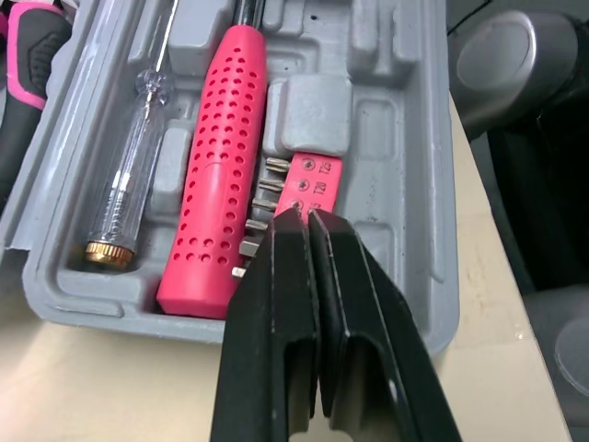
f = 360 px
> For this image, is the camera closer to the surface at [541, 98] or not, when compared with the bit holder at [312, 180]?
No.
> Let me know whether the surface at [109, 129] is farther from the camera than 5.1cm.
Yes.
